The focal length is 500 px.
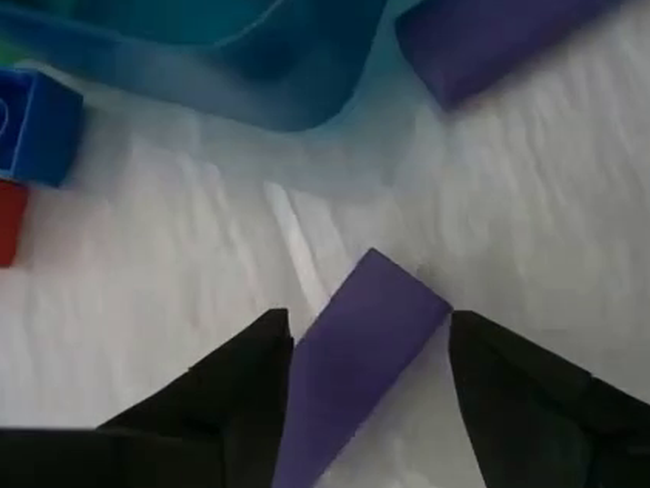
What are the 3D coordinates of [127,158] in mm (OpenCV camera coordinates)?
(-64, -28, 160)

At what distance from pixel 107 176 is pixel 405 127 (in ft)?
0.316

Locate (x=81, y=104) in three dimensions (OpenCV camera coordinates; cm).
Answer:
(-7.9, -4.5, 15.9)

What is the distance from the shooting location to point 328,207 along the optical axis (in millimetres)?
142

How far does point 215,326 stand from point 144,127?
6.9 centimetres

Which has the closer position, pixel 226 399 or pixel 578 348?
pixel 226 399

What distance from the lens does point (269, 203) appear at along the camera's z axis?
0.146 meters

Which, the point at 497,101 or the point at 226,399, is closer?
the point at 226,399

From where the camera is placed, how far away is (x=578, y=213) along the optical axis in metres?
0.126

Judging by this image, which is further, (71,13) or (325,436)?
(71,13)

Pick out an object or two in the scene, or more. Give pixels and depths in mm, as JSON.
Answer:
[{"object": "long purple bar brick", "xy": [349, 372], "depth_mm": 121}]

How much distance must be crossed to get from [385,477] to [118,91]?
14.4cm

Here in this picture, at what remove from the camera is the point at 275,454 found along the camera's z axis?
3.60 inches

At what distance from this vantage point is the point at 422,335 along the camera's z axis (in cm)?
11.9

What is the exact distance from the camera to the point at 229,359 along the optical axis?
8.0 cm

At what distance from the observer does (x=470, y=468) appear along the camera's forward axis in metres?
0.125

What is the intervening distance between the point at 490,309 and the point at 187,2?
132 mm

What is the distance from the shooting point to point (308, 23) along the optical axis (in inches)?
3.47
